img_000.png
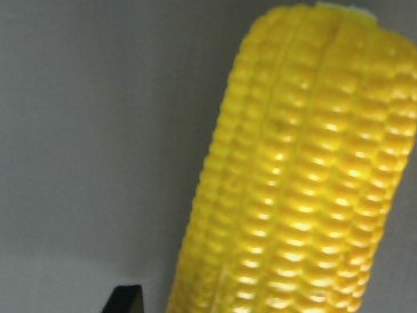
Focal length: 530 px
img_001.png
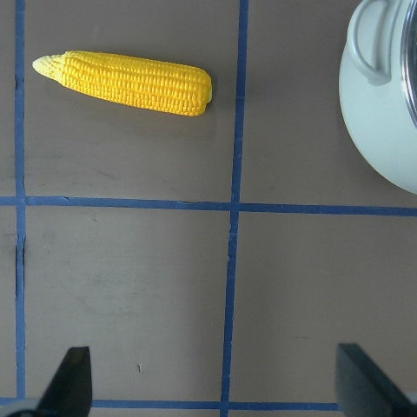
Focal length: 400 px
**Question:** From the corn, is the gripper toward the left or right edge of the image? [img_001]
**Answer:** Right.

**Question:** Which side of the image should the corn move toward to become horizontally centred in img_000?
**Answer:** Left.

